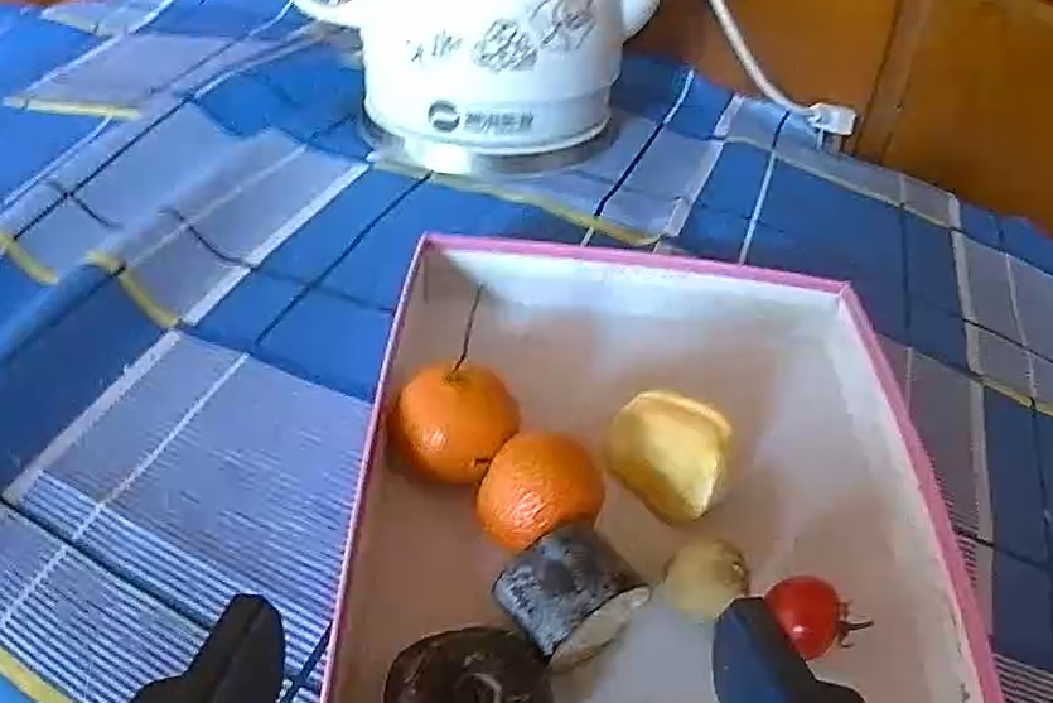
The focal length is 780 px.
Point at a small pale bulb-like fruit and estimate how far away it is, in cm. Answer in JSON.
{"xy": [708, 578], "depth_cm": 21.5}
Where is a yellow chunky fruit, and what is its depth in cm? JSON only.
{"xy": [670, 456], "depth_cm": 25.0}
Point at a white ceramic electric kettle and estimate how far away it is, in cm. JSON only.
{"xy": [491, 8], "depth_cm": 35.3}
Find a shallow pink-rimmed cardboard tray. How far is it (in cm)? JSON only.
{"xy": [839, 467], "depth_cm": 27.8}
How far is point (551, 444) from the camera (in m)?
0.228
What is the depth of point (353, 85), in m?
0.480
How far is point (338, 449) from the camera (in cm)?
27.0
